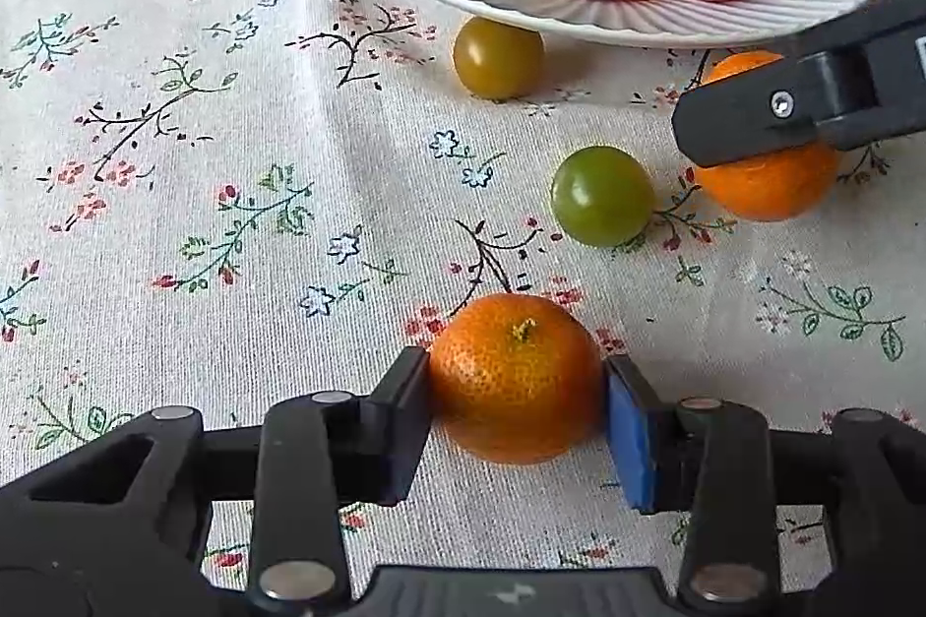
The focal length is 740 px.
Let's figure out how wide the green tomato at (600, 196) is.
~2.8 cm
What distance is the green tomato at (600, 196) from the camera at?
~18.4 cm
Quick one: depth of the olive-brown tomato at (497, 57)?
~21.8 cm
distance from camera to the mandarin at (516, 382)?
~13.0 cm
